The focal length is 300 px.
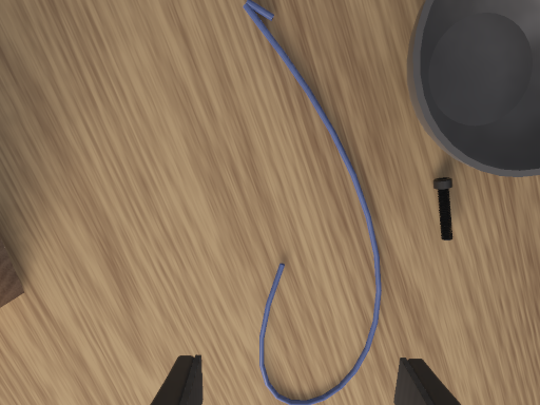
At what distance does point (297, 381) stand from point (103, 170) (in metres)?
0.170

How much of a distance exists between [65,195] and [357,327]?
0.601 ft

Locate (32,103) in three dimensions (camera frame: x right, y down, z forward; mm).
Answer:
(-121, -50, 154)

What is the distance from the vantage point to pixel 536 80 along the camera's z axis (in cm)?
15.8

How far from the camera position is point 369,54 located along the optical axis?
15.7 centimetres

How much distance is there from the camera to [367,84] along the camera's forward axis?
6.29 inches

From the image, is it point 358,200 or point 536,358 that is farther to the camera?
point 536,358

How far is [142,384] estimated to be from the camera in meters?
0.186

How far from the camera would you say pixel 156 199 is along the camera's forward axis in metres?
0.166

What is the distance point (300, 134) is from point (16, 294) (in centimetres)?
17.8

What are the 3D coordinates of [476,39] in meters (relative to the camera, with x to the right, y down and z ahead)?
(0.105, -0.083, 0.154)

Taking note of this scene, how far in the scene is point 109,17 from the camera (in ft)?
0.487

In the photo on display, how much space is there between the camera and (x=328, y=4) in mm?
152

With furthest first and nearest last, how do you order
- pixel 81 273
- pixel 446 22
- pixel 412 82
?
1. pixel 81 273
2. pixel 446 22
3. pixel 412 82

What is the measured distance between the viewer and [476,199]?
174 mm

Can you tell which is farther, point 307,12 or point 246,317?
point 246,317

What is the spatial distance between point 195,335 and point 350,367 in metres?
0.098
